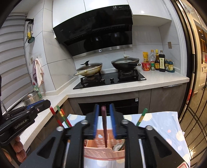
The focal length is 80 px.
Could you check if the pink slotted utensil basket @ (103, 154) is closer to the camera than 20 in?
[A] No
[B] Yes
B
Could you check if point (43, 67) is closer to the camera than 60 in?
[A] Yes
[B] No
A
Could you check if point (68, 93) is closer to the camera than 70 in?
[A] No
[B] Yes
B
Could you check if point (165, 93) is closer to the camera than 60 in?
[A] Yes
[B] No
A
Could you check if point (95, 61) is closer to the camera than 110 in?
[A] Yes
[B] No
A
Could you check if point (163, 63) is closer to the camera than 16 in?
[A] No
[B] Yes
A
